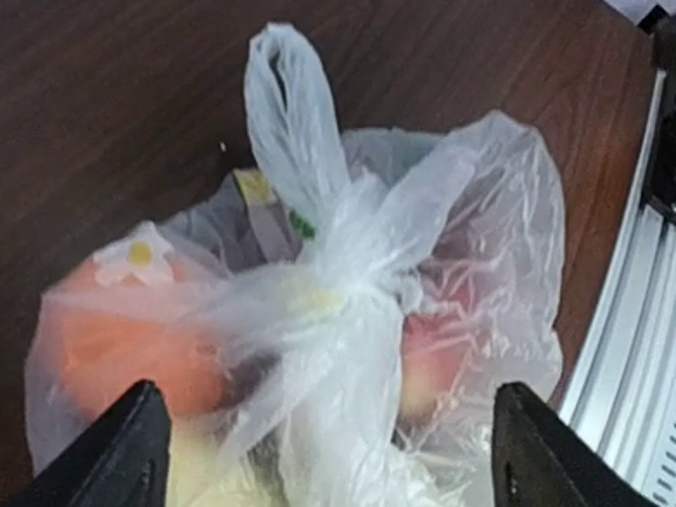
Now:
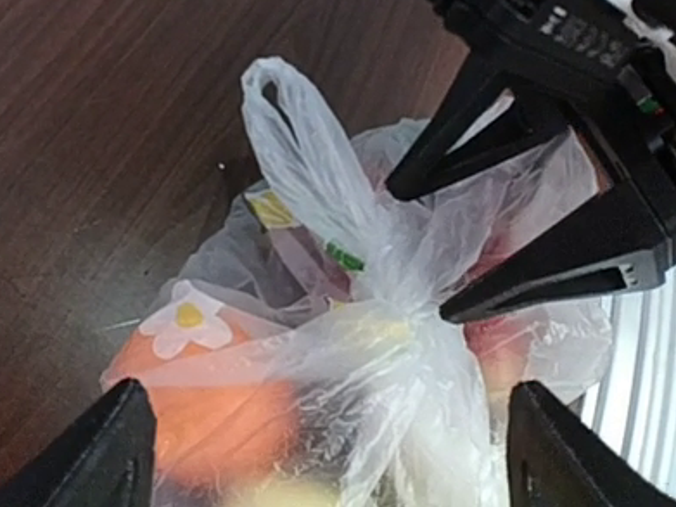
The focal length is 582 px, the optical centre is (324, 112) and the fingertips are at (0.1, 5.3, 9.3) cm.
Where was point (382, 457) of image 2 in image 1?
[269, 419]
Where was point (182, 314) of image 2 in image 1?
[135, 251]
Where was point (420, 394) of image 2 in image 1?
[324, 368]
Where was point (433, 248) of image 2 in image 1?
[383, 228]
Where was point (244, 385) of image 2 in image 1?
[160, 320]
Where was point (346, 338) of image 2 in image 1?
[267, 293]
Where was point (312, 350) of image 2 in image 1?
[232, 300]
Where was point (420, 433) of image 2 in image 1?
[314, 409]
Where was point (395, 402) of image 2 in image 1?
[292, 368]
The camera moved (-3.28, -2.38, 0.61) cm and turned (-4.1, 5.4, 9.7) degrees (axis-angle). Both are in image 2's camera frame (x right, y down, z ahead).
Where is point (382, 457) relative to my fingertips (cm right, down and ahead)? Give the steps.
Match in image 1: (269, 419)
Lens distortion: noticeable, but triangulation still works here
With the camera's turn undone = (269, 419) rotated by (4.1, -5.4, -9.7) degrees = (264, 379)
Shift in x = 264 − 382 = -118 px
Pixels from centre = 264 − 324 = -60 px
Depth = (focal length × move right − pixels from centre × move ahead) ÷ shift = (582 × (-3.28) − (-60) × 0.61) ÷ (-118) = (-1908.96 − (-36.6)) ÷ (-118) = -1872.36 ÷ (-118) = 15.9 cm
Right of the camera ≈ 1.8 cm
Down from the camera ≈ 10.7 cm
From the fingertips = (right, down, depth) − fingertips = (1.8, 10.7, 15.9) − (0.1, 5.3, 9.3) = (1.7, 5.4, 6.6) cm
Would closing now pinch that exact spot? no
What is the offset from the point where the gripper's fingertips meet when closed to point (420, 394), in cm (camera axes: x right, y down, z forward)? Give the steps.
Match in image 1: (324, 368)
Lens distortion: noticeable, but triangulation still works here
With the camera's turn undone = (324, 368) rotated by (4.1, -5.4, -9.7) degrees = (309, 321)
Shift in x = 309 − 420 = -111 px
Pixels from centre = 309 − 324 = -15 px
Depth = (focal length × move right − pixels from centre × move ahead) ÷ shift = (582 × (-3.28) − (-15) × 0.61) ÷ (-111) = (-1908.96 − (-9.15)) ÷ (-111) = -1899.81 ÷ (-111) = 17.1 cm
Right of the camera ≈ 3.1 cm
Down from the camera ≈ 9.0 cm
From the fingertips = (right, down, depth) − fingertips = (3.1, 9.0, 17.1) − (0.1, 5.3, 9.3) = (3.0, 3.7, 7.8) cm
Would closing now pinch that exact spot? no
